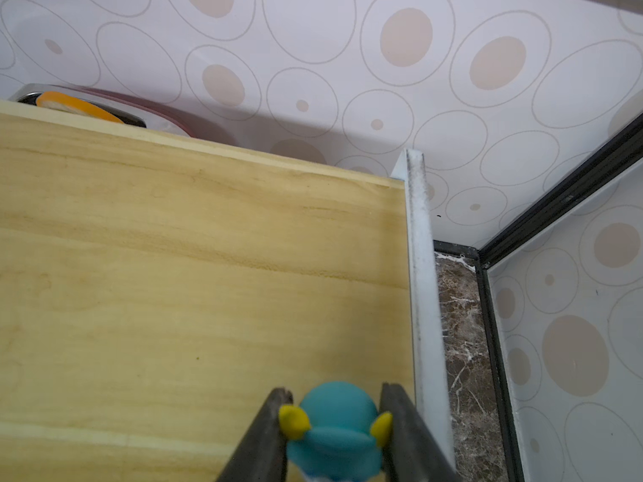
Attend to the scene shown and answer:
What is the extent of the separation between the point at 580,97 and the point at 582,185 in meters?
0.132

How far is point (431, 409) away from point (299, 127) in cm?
41.1

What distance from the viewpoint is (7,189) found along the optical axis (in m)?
0.147

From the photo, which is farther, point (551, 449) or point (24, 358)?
point (551, 449)

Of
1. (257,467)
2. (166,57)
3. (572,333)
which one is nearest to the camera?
(257,467)

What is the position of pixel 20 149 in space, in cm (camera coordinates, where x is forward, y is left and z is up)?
(15.9, 15.9, 4.5)

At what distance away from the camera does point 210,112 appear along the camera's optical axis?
0.445m

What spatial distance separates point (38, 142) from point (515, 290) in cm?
66.7

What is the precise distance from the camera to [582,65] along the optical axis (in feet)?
0.996

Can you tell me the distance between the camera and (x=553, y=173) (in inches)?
16.83

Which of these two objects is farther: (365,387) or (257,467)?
(365,387)

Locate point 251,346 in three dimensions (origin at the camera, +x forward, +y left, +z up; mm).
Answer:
(126, 30, -43)

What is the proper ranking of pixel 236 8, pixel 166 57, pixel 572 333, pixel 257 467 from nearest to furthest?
pixel 257 467
pixel 236 8
pixel 166 57
pixel 572 333

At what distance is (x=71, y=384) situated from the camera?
0.112m

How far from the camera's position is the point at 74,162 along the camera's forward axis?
0.522 ft

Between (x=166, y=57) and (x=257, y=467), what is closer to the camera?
(x=257, y=467)

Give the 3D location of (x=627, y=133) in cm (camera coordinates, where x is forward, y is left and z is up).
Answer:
(34.3, -39.5, 13.0)

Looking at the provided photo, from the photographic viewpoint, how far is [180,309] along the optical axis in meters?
0.130

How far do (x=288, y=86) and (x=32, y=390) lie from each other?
37.8cm

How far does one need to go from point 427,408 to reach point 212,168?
15.5 centimetres

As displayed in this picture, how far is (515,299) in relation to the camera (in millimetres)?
534

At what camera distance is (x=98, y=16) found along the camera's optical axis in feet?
1.165

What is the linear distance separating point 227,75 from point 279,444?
42.3 cm
